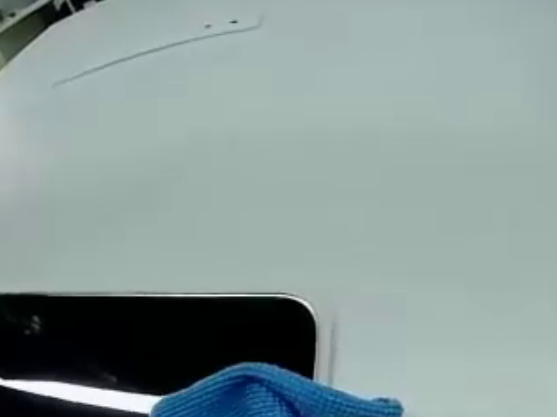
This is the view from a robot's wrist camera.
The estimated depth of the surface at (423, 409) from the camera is 120 mm.
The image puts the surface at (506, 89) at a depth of 251 mm.
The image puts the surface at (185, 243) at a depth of 192 mm.
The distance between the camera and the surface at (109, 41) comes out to 479 mm.
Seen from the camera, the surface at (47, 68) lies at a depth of 498 mm.
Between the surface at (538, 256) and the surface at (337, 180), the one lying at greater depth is the surface at (337, 180).
